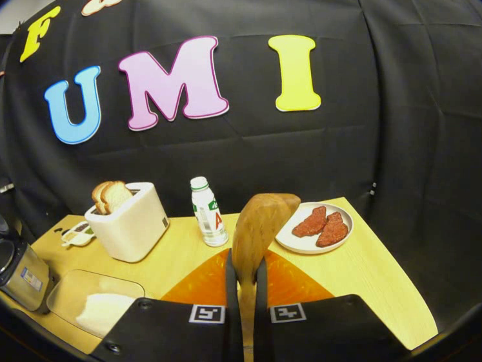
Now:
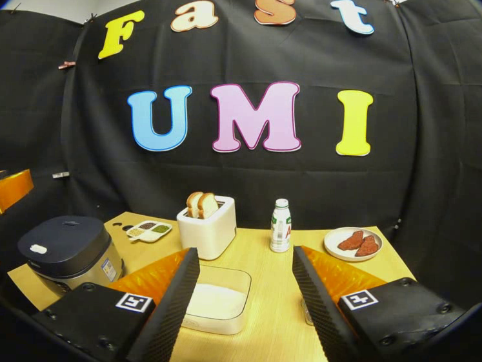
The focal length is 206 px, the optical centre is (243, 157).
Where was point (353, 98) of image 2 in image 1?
[289, 44]
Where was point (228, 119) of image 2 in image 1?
[139, 91]
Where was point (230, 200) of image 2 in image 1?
[148, 186]
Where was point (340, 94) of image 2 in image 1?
[271, 41]
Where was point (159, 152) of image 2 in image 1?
[79, 143]
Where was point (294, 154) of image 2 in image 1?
[224, 118]
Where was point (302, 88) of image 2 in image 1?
[221, 41]
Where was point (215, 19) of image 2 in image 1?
out of view
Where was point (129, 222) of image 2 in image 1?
[67, 226]
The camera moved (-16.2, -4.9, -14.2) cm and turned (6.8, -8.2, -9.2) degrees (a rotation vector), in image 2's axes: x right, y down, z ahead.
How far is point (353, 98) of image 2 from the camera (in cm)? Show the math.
Match in image 1: (289, 44)
Lens distortion: too large to triangulate
Depth ≈ 76.9 cm
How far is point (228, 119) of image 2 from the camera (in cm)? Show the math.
Match in image 1: (139, 91)
Lens distortion: too large to triangulate
Depth ≈ 82.8 cm
